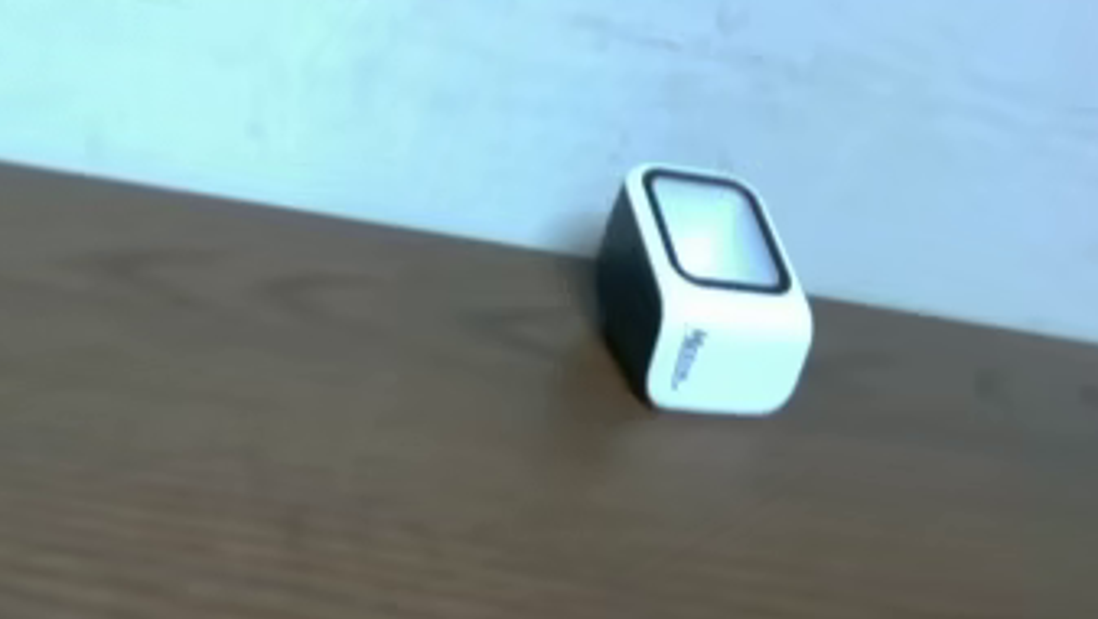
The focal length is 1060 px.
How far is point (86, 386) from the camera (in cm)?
45.0
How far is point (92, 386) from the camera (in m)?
0.451
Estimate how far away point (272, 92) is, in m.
0.590
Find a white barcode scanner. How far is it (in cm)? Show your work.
Location: (705, 311)
Edge pixels: (597, 289), (799, 289)
Size in pixels = 799 − 597 = 202 px
Physical size ≈ 10.6 cm
Distance = focal length × physical size ÷ size in pixels = 1060 × 10.6 ÷ 202 = 55.6 cm
